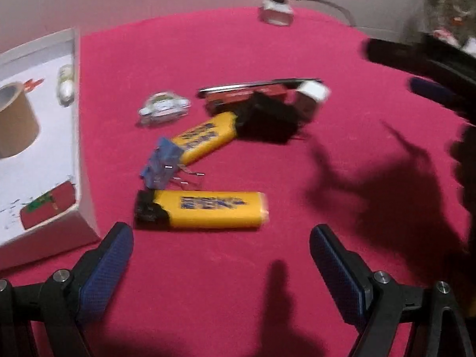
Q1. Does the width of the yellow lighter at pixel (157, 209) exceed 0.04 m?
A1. No

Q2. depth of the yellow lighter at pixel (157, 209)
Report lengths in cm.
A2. 13.8

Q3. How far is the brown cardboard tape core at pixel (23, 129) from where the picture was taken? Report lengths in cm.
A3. 15.1

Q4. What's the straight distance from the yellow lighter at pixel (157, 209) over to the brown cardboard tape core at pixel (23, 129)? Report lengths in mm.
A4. 139

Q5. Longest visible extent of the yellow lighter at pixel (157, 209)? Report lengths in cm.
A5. 7.9

